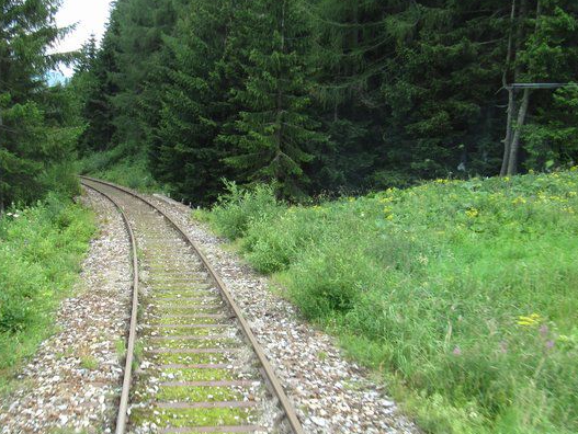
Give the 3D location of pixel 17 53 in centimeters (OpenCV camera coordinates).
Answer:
(-851, -513, 1507)

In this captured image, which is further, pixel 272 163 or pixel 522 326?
pixel 272 163

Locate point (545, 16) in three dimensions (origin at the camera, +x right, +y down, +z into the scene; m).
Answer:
(8.44, -6.62, 18.07)

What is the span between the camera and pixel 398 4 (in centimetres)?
2299

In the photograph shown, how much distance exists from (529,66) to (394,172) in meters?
5.96

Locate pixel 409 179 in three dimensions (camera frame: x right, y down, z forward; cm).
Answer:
(490, -152, 2142)

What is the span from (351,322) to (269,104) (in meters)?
13.0

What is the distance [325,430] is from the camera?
4.78 metres

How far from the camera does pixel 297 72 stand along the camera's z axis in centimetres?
1872

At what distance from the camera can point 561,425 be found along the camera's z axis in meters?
4.62

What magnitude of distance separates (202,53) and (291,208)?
1039cm

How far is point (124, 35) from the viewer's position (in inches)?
1472

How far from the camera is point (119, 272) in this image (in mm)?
10667

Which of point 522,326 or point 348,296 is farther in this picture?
point 348,296

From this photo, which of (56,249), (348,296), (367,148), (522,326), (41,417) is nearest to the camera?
(41,417)

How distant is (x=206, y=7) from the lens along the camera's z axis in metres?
22.4

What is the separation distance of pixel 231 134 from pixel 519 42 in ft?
37.4

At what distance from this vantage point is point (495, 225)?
10829 millimetres

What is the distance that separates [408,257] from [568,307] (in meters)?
2.90

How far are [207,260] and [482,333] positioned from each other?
270 inches

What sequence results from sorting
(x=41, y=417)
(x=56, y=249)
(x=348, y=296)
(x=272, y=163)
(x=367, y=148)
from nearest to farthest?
(x=41, y=417) < (x=348, y=296) < (x=56, y=249) < (x=272, y=163) < (x=367, y=148)

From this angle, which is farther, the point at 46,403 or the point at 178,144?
the point at 178,144

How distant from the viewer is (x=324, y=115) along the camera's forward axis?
23889mm
